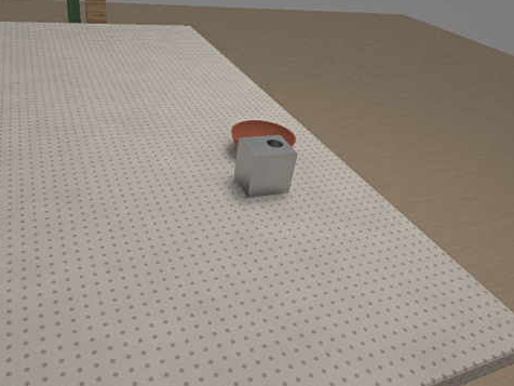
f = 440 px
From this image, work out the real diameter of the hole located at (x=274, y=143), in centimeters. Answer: 2 centimetres.
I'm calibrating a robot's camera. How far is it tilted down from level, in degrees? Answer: 33°.
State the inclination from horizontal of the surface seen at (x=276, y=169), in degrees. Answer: 90°.
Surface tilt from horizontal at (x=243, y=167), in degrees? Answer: 90°.
